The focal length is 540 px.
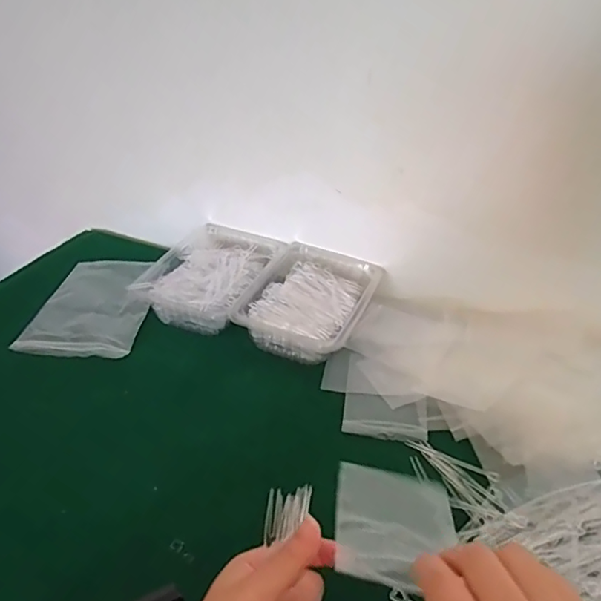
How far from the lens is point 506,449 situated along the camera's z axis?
1.598 ft

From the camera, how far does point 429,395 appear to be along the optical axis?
54.6 cm

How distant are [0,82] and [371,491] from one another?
838mm

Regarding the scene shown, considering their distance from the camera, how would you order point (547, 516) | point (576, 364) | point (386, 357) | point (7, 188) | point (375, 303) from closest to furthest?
point (547, 516)
point (576, 364)
point (386, 357)
point (375, 303)
point (7, 188)

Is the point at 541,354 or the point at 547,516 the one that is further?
the point at 541,354

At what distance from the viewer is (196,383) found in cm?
56.8

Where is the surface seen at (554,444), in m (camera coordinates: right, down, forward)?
(0.223, 0.126, 0.472)

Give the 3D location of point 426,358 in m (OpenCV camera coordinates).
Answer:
(0.136, 0.062, 0.584)

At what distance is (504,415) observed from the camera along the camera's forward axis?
0.506m

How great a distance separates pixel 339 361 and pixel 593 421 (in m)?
0.252

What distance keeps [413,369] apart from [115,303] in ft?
1.199

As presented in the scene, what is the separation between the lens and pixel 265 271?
65.0 cm

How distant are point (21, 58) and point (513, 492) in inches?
35.20

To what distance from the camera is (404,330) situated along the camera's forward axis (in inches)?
24.56

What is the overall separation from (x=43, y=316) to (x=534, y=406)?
1.770ft

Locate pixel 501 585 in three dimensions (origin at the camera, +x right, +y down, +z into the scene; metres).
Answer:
(0.098, 0.139, 0.263)

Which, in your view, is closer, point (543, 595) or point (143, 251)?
point (543, 595)

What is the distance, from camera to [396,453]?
1.632 feet

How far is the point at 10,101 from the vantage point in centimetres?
86.1

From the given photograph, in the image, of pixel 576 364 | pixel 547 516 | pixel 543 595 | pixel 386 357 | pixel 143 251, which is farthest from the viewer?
pixel 143 251

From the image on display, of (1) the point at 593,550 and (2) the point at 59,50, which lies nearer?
(1) the point at 593,550

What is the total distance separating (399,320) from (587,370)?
0.674 feet

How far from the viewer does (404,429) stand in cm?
51.9
